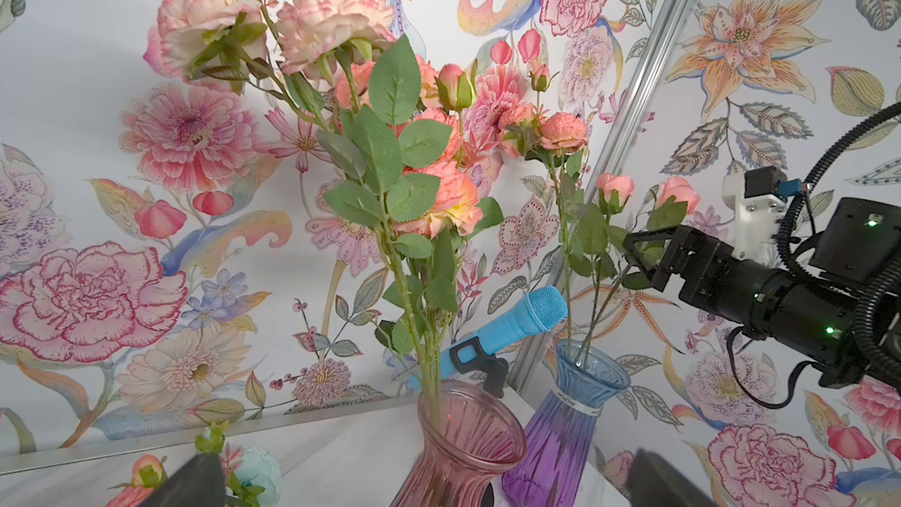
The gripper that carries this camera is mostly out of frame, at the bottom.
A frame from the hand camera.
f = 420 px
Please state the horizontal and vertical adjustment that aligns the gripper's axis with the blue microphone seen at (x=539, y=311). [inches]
Shift 5.1 in to the right and 7.8 in down.
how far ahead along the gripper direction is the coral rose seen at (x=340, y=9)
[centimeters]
20.2 cm or so.
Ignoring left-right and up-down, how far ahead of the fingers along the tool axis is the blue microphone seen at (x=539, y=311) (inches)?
13.3 in ahead.
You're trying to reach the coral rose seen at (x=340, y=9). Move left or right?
Left.
